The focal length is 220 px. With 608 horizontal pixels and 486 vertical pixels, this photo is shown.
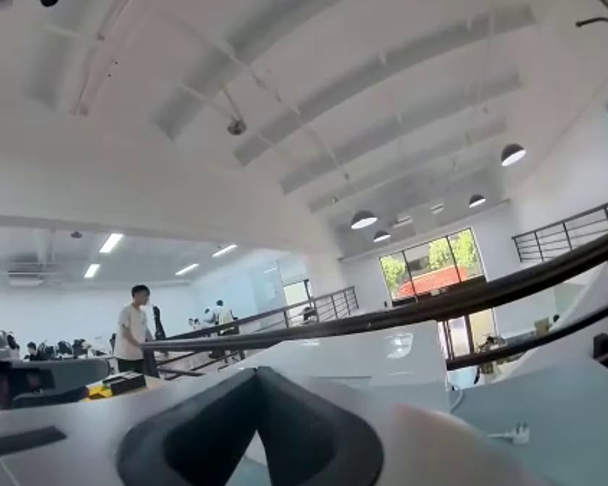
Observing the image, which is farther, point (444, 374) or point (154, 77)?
point (154, 77)

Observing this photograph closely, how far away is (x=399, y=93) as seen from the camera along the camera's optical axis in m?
3.331

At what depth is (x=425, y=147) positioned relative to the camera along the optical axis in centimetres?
481.9

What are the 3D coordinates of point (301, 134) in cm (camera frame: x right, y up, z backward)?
(1.0, 194.1, -375.2)

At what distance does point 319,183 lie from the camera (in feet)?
17.517

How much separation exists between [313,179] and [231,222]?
2.376 meters

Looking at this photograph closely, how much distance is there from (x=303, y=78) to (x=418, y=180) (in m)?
4.365

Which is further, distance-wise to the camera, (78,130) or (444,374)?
(78,130)

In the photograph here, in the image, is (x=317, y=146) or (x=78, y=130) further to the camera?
(x=317, y=146)

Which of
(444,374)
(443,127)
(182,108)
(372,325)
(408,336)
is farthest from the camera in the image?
(443,127)

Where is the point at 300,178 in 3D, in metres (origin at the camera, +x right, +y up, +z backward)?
(-0.058, 1.498, -4.975)

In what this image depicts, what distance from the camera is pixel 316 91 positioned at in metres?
3.018

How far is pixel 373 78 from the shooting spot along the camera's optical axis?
2860 mm

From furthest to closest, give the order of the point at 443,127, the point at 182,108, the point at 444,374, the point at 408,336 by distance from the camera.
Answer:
the point at 443,127, the point at 182,108, the point at 408,336, the point at 444,374

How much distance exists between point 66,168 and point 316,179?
441.8 cm

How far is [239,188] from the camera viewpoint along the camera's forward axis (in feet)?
12.292

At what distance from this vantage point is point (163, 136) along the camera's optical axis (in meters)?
2.469

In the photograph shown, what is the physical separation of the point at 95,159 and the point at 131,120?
0.860 m

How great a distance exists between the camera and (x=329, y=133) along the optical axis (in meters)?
3.967

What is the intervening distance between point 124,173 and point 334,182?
458.1cm

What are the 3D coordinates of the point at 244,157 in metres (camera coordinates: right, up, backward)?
(-1.067, 1.607, -3.821)

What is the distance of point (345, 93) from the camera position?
3045mm

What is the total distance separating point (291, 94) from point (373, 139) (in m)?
2.092
